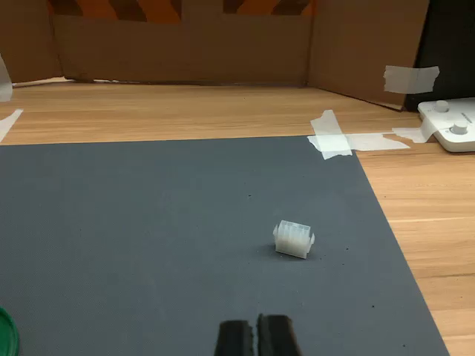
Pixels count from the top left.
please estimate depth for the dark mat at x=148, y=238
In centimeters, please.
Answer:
Depth: 36.3 cm.
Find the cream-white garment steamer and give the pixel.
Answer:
This image doesn't seem to have a cream-white garment steamer in it.
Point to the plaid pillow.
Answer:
There isn't a plaid pillow in this view.
